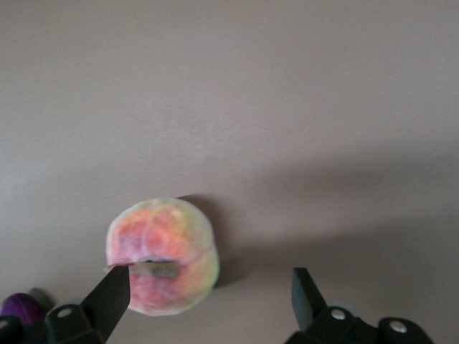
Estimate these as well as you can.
### In which lateral direction, left or right, does the peach at (x=161, y=236) sit relative to the gripper? Return JSON.
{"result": "left"}

